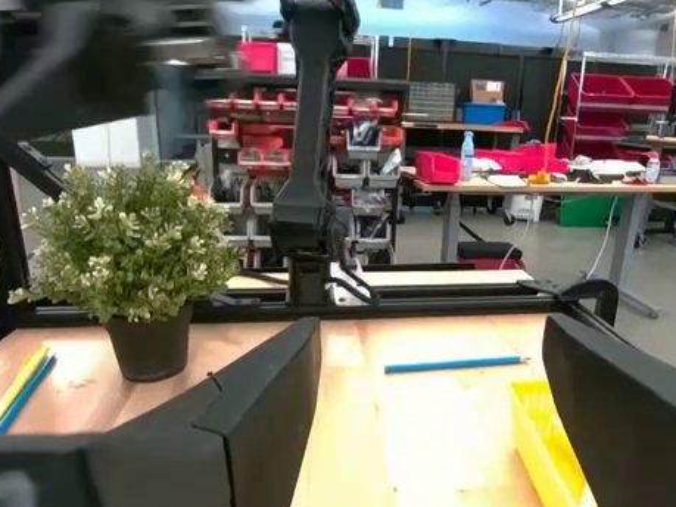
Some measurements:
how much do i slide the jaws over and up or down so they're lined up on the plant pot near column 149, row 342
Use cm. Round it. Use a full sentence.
Centering the claw on the plant pot near column 149, row 342 means moving it 24 cm to the left and 19 cm down.
